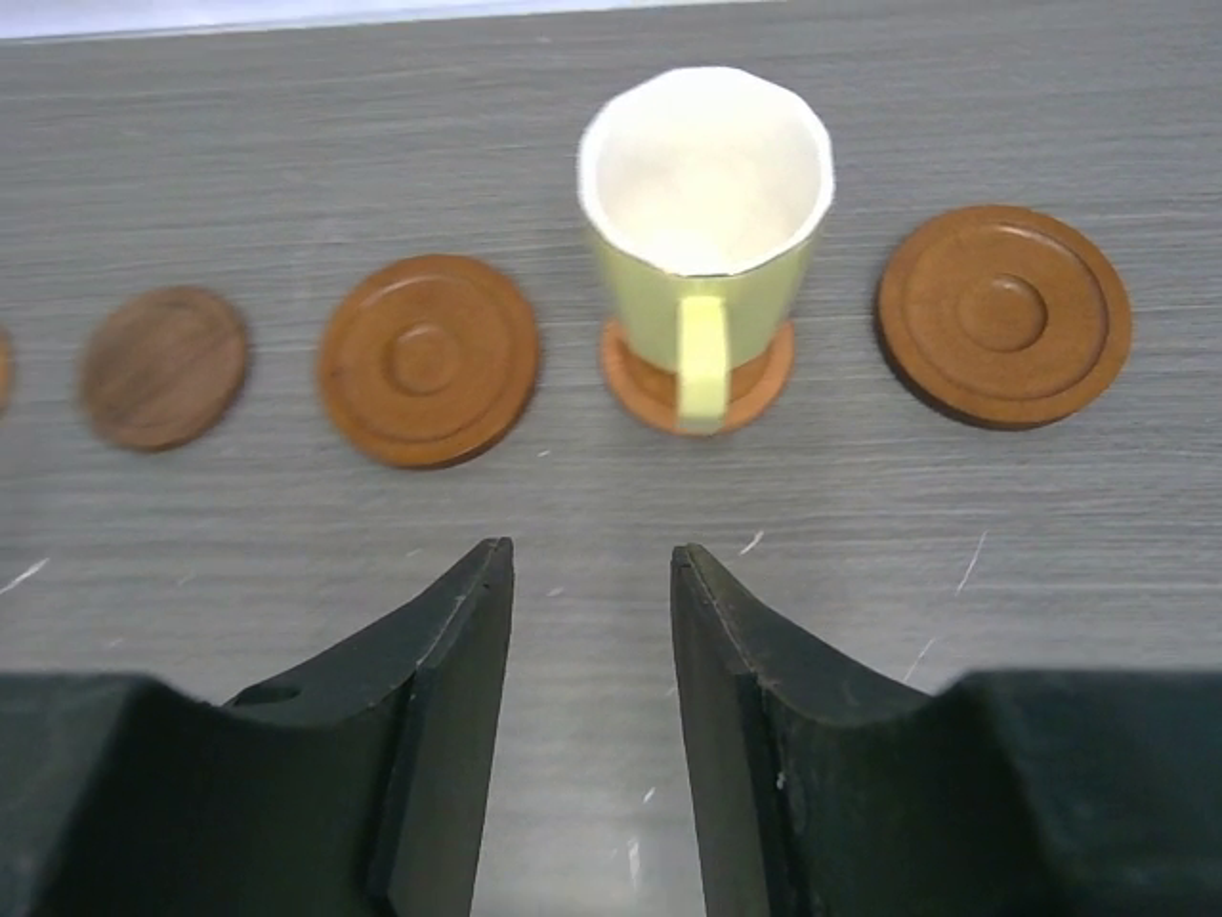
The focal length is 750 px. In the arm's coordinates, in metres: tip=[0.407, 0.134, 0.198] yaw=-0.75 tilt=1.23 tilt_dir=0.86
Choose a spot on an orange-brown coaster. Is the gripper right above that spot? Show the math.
Orange-brown coaster: pixel (1003, 306)
Spot straight below the gripper: (638, 656)
Error right in the image ≈ 0.171 m
Error up in the image ≈ 0.152 m
Image right, in the arm's axes = (cos(yaw), sin(yaw)) = (cos(-0.75), sin(-0.75)) = (0.732, -0.682)
Image up, in the arm's axes = (-sin(yaw), cos(yaw)) = (0.682, 0.732)
Move = error right * image right + error up * image up = 0.171 * (0.732, -0.682) + 0.152 * (0.682, 0.732) = (0.229, -0.005) m
Target = tip + move = (0.407, 0.134) + (0.229, -0.005) = (0.636, 0.129) m
Length of the move = sqrt(0.229^2 + (-0.005)^2) = 0.229 m
Lined up (within 0.02 m)? 0.229 >= 0.02, so no
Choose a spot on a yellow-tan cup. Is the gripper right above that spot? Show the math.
Yellow-tan cup: pixel (707, 176)
Spot straight below the gripper: (638, 656)
Error right in the image ≈ 0.032 m
Error up in the image ≈ 0.140 m
Image right, in the arm's axes = (cos(yaw), sin(yaw)) = (cos(-0.75), sin(-0.75)) = (0.732, -0.682)
Image up, in the arm's axes = (-sin(yaw), cos(yaw)) = (0.682, 0.732)
Move = error right * image right + error up * image up = 0.032 * (0.732, -0.682) + 0.140 * (0.682, 0.732) = (0.119, 0.081) m
Target = tip + move = (0.407, 0.134) + (0.119, 0.081) = (0.526, 0.215) m
Length of the move = sqrt(0.119^2 + 0.081^2) = 0.144 m
Lined up (within 0.02 m)? 0.144 >= 0.02, so no
